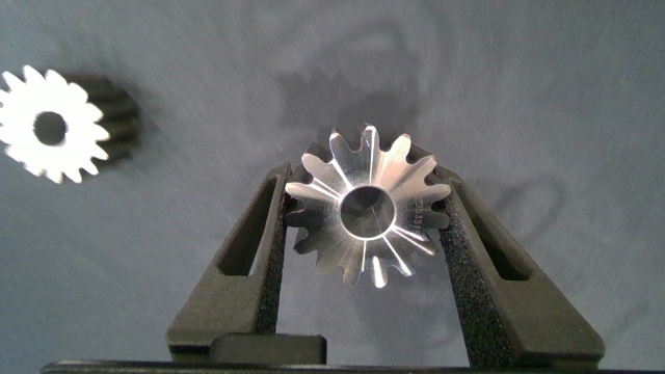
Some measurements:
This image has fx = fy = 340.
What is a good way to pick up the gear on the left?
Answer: Hold it evenly from opposite sides with light pressure, so its teeth aren't damaged.
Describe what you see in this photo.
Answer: Two black gripper fingers reach in from the bottom, with a shiny metal gear between their tips. Another toothed gear, looking bright white in the light, sits at the left. The surface behind them is plain, dark and grey-blue.
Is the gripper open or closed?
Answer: It is partly closed, with its two fingers apart on either side of a gear.
Give the depth of the smaller gear at pixel <52, 125> relative to the camera. Use mm.
Answer: 136 millimetres
